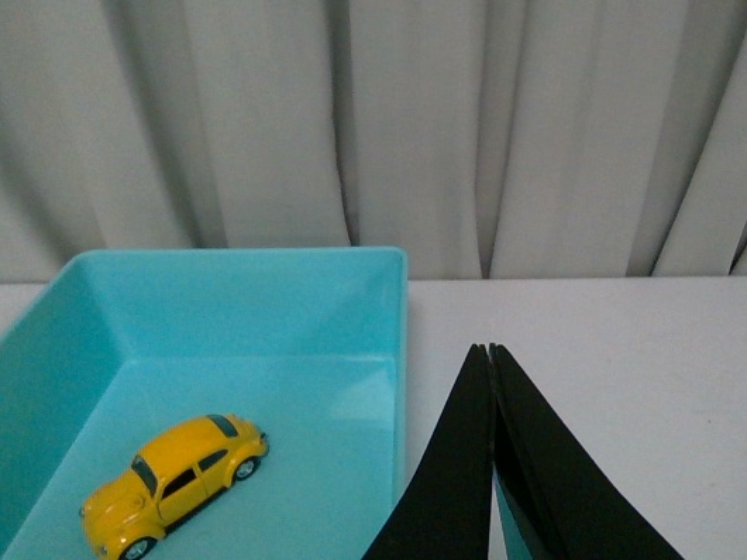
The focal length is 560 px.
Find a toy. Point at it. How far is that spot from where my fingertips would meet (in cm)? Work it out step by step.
Where the fingertips would meet: pixel (475, 348), depth ≈ 10.2 cm
Toy: pixel (209, 453), depth ≈ 33.2 cm
Forward = object depth − fingertip depth = 33.2 − 10.2 = 23.0 cm
Right of the fingertips ≈ -13.8 cm
Down from the fingertips ≈ 11.2 cm
Straight-line distance = √(forward² + right² + down²) = √(23.0² + (-13.8)² + 11.2²) = 29.1 cm
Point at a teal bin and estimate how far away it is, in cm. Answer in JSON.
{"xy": [140, 342], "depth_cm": 44.5}
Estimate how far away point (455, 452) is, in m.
0.072
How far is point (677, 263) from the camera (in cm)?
55.0
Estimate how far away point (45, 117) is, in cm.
47.1
